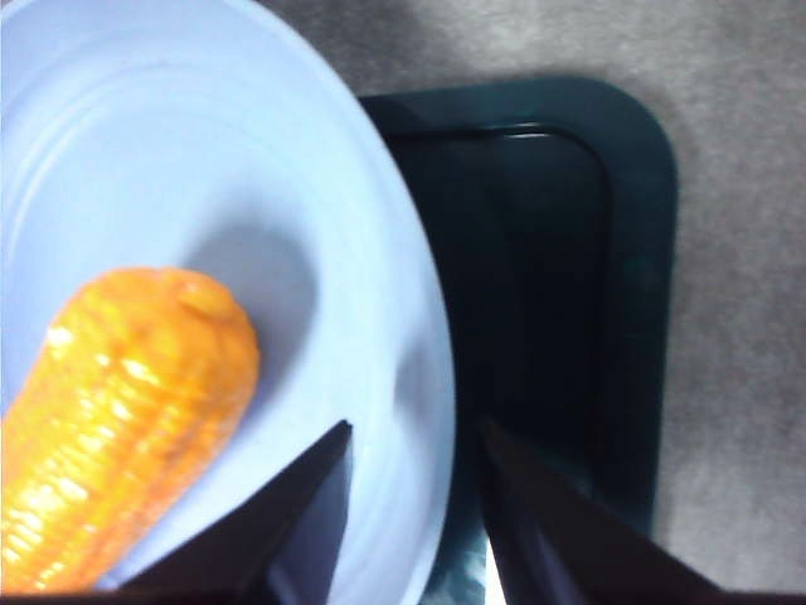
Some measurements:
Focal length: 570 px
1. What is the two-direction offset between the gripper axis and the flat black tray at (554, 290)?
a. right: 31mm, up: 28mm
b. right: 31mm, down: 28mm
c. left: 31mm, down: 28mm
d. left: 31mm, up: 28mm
a
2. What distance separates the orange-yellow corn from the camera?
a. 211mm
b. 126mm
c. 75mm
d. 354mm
b
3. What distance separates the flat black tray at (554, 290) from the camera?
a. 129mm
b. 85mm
a
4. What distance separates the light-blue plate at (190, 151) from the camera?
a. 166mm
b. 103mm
a
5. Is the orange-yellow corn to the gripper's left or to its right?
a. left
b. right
a
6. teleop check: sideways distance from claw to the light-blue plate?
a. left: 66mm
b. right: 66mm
a
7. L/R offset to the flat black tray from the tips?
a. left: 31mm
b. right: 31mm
b
